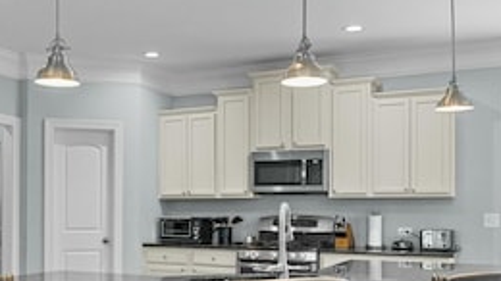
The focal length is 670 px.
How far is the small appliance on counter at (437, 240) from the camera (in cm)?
573.4
